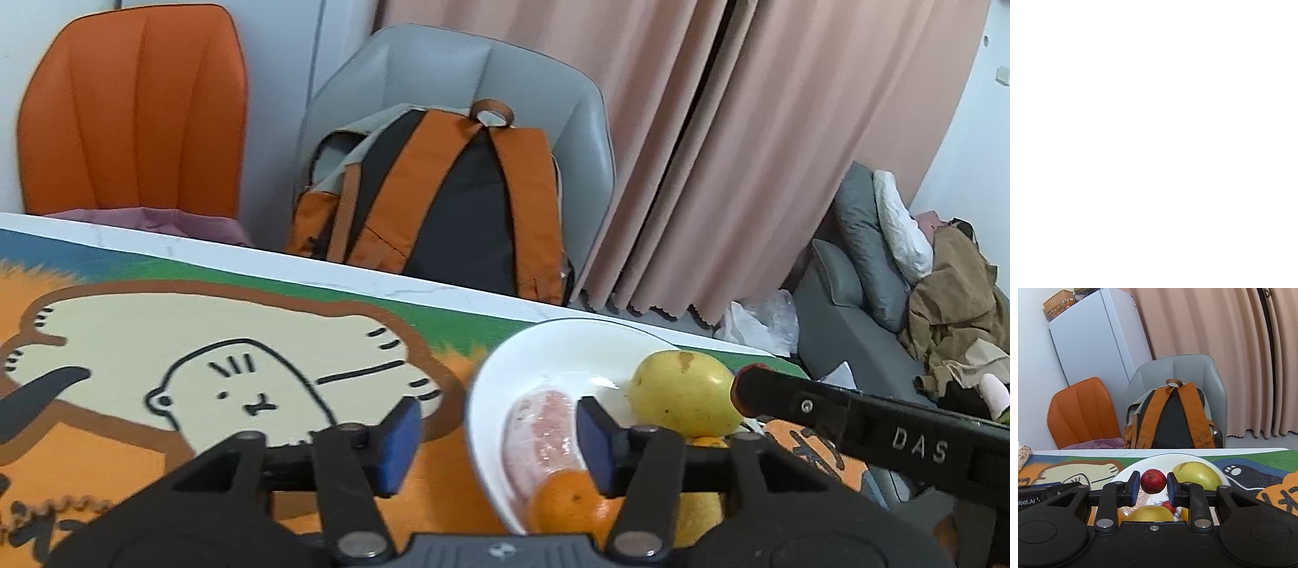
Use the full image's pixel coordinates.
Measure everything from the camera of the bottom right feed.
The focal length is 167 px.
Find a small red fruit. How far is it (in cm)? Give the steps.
Pixel: (1153, 481)
Edges: (1153, 468), (1153, 494)
Size in pixels = 494 - 468 = 26 px
Physical size: about 2.0 cm
Depth = focal length * physical size / size in pixels = 167 * 2.0 / 26 = 12.8 cm
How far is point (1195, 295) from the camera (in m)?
0.86
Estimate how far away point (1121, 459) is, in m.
0.40
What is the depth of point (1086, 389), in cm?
94.8
